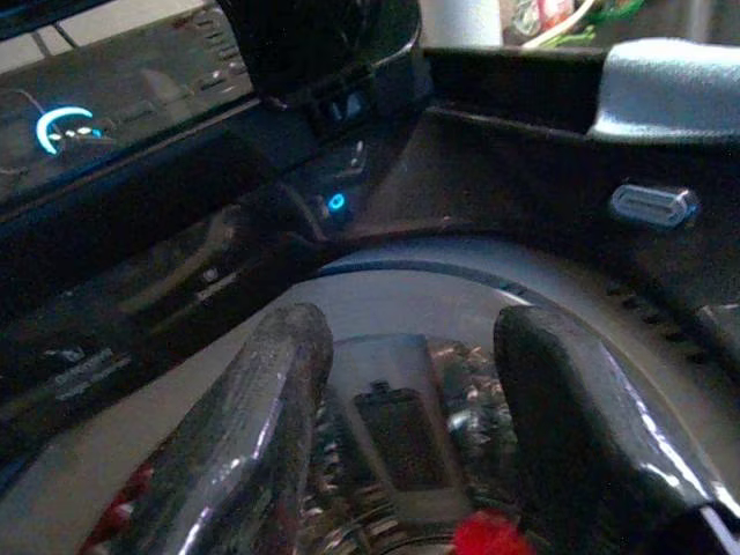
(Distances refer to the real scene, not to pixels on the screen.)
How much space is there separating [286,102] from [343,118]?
1.64 inches

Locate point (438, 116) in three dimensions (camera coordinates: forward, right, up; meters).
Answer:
(0.341, 0.048, 0.122)

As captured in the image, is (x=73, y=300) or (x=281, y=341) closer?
(x=281, y=341)

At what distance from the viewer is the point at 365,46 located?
0.995ft

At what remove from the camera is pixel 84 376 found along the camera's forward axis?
289mm

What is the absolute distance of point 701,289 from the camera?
0.219 meters

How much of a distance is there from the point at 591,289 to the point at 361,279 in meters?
0.158

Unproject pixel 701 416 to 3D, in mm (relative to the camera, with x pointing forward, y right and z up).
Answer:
(212, 149, -60)

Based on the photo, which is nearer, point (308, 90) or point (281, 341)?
point (281, 341)

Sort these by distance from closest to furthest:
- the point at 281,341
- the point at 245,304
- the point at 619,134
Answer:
the point at 281,341, the point at 619,134, the point at 245,304

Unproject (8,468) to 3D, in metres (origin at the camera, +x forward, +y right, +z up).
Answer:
(0.290, -0.226, -0.114)

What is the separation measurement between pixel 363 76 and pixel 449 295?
0.522 feet

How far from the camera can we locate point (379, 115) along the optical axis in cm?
32.1

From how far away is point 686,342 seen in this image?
22.4 cm

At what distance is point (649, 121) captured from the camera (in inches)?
9.08

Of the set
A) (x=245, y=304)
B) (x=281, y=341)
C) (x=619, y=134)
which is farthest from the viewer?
(x=245, y=304)

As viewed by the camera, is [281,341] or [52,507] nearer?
[281,341]

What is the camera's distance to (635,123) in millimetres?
236

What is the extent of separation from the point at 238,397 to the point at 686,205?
23.2cm

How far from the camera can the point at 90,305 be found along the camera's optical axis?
0.904 feet

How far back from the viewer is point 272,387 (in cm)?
6.7

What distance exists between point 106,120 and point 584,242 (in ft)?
0.961

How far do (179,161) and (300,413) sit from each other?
0.803 ft
